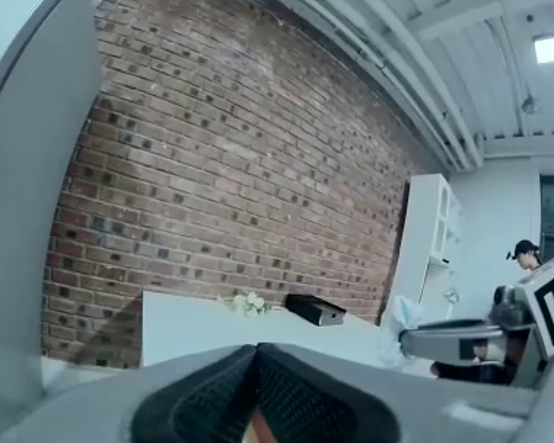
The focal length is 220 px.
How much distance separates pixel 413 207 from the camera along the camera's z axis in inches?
68.54

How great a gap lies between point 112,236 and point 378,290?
6.029 ft

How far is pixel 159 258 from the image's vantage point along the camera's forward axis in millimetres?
826

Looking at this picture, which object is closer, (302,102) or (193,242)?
(193,242)

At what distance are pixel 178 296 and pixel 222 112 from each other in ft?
2.796

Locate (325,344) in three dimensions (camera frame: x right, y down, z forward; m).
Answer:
(0.193, 0.466, 0.762)

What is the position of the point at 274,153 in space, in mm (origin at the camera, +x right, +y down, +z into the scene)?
(-9, -347, 1112)

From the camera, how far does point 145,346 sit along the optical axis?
1.415 ft

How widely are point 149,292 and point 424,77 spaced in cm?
233.4

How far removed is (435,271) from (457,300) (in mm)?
476

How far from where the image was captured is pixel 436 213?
1566mm

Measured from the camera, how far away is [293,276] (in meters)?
1.203

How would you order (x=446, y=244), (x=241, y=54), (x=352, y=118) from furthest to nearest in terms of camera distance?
(x=446, y=244) → (x=352, y=118) → (x=241, y=54)

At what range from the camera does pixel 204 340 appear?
56.6 centimetres

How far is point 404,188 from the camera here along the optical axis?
6.120 feet

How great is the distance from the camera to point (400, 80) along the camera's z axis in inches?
60.19

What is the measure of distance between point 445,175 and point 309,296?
8.618 ft

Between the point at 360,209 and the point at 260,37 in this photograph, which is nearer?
the point at 260,37

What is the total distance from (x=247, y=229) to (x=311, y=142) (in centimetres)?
63.4

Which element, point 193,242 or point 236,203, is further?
point 236,203

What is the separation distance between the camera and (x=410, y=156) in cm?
193.7

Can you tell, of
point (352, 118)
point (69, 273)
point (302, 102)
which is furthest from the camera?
point (352, 118)

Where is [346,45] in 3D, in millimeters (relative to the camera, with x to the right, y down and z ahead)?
(529, -1308, 1403)
